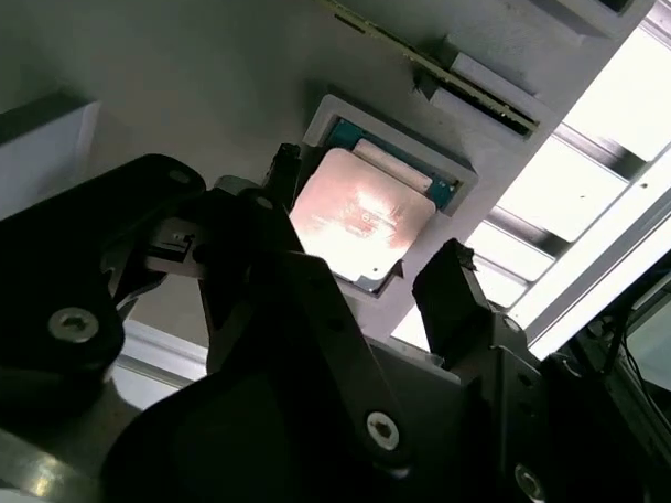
I'm checking: the surface at (170, 20) further than 3 in from the camera? Reply YES or NO.
YES.
Determine whether the surface at (621, 324) or the surface at (486, 247) is closer to the camera.
surface at (486, 247)
what is distance of the surface at (455, 216) to the camera
Measure in inches. Roughly is fine. Number only.
7
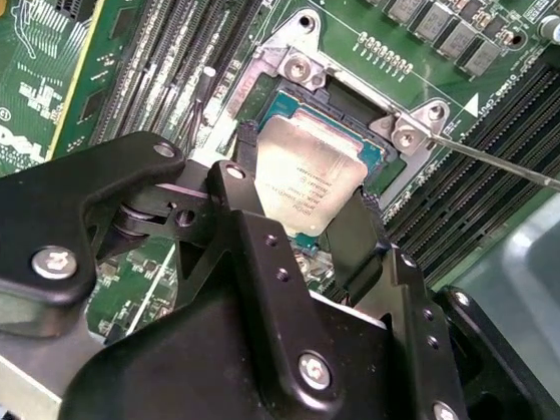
I'm checking: the surface at (123, 122) further than 2.8 in from the camera? Reply YES or NO.
YES.
Determine whether the surface at (548, 323) or the surface at (106, 240) is closer to the camera.
surface at (106, 240)
what is distance of the surface at (100, 19) to the camera
Measure in inches. Roughly is fine. Number only.
4
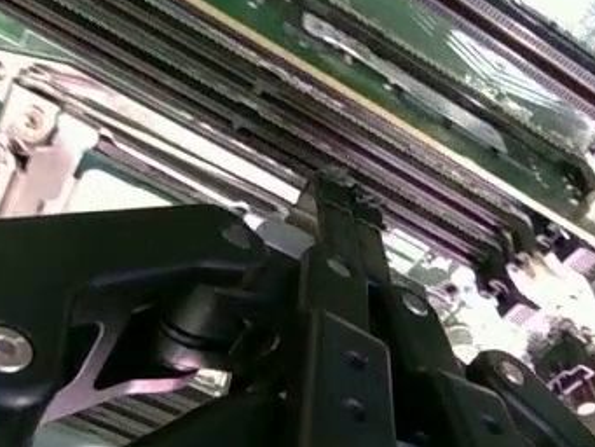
I'm checking: the surface at (89, 156) further than 2.6 in from the camera? Reply YES or NO.
YES.
Determine whether the surface at (107, 173) or the surface at (276, 421) is closer to the camera.
surface at (276, 421)
what is distance of the surface at (306, 353) to the camera
Measure in inches. Roughly is fine. Number only.
3
